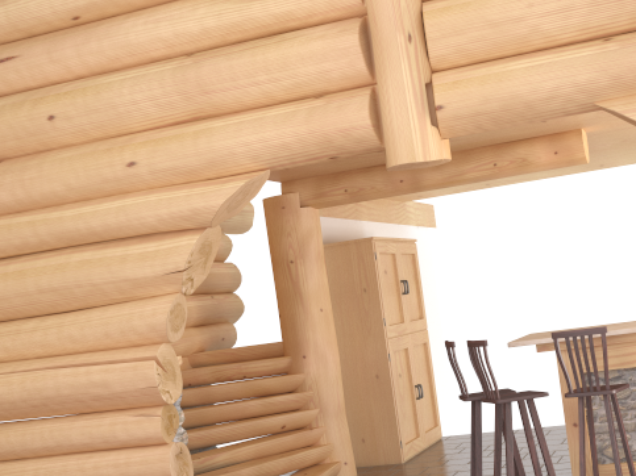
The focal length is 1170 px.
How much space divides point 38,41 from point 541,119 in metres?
3.83

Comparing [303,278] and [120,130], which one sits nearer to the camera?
[120,130]

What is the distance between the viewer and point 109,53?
8.71 m

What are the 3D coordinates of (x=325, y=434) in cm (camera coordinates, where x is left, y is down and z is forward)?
(-8, 196, 1150)

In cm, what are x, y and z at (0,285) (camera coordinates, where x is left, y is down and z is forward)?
(244, 37, 895)

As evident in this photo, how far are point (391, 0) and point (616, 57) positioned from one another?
1.51 meters

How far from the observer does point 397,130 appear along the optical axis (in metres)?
7.81

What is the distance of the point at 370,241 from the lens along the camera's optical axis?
40.3ft

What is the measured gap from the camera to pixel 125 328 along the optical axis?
28.3 feet

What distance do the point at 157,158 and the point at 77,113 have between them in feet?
2.45

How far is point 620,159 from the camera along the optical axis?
14358 millimetres

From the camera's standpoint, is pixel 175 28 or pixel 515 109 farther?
pixel 175 28

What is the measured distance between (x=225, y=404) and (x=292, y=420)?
2.22 ft

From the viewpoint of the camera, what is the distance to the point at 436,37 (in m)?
7.84

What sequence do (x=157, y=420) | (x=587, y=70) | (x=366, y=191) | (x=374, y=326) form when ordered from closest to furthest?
(x=587, y=70) → (x=157, y=420) → (x=366, y=191) → (x=374, y=326)

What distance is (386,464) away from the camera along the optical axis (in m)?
12.2

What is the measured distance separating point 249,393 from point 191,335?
0.94 meters

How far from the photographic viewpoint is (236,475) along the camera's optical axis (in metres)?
9.78

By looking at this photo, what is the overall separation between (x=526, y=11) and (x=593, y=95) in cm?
69

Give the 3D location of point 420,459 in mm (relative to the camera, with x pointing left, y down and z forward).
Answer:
(-1089, 2350, 12245)

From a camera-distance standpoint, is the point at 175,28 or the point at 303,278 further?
the point at 303,278

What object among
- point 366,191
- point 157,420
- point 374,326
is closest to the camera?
point 157,420

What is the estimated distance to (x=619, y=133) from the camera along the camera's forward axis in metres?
11.6
